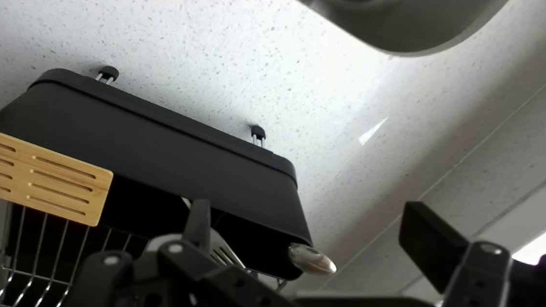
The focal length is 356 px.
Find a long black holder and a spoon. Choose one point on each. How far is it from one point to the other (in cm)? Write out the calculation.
Long black holder: pixel (143, 135), depth ≈ 33.2 cm
Spoon: pixel (310, 258), depth ≈ 32.7 cm
Difference across the image ≈ 19.2 cm
Depth difference = 33.2 - 32.7 = 0.5 cm
Straight-line distance = √(difference across the image² + depth difference²) = √(19.2² + 0.5²) = 19.2 cm
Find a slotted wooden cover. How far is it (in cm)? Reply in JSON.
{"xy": [31, 176], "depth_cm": 27.3}
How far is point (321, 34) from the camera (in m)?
0.400
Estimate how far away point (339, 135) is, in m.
0.480
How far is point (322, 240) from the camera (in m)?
0.600
